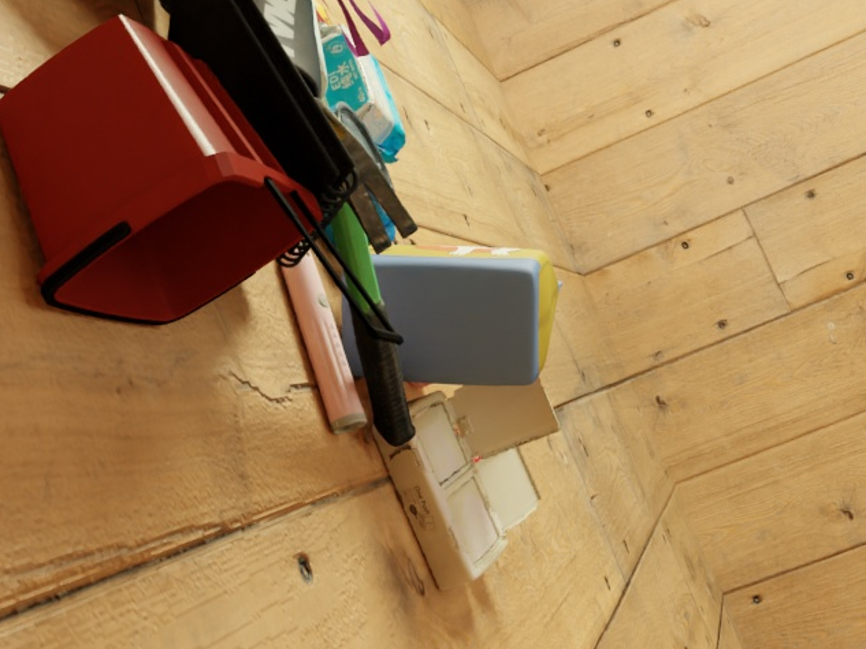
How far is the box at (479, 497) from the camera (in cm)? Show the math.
Opposite edges: (413, 400), (487, 569)
Physical size across the view ≈ 15.0 cm
Size in pixels = √((487 − 413)² + (569 − 400)²) = 184 px
Focal length ≈ 1260 px
Distance from the camera = focal length × physical size ÷ size in pixels = 1260 × 15.0 ÷ 184 = 102.7 cm
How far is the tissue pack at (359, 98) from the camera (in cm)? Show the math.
Opposite edges: (329, 25), (387, 163)
Physical size across the view ≈ 15.3 cm
Size in pixels = √((387 − 329)² + (163 − 25)²) = 150 px
Distance from the camera = focal length × physical size ÷ size in pixels = 1260 × 15.3 ÷ 150 = 128.5 cm
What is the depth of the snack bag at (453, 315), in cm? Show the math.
Opposite edges: (380, 296), (557, 296)
Physical size across the view ≈ 14.8 cm
Size in pixels = 557 − 380 = 177 px
Distance from the camera = focal length × physical size ÷ size in pixels = 1260 × 14.8 ÷ 177 = 105.4 cm
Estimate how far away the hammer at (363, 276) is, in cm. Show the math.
Opposite edges: (361, 125), (376, 433)
Physical size across the view ≈ 20.9 cm
Size in pixels = √((376 − 361)² + (433 − 125)²) = 308 px
Distance from the camera = focal length × physical size ÷ size in pixels = 1260 × 20.9 ÷ 308 = 85.5 cm
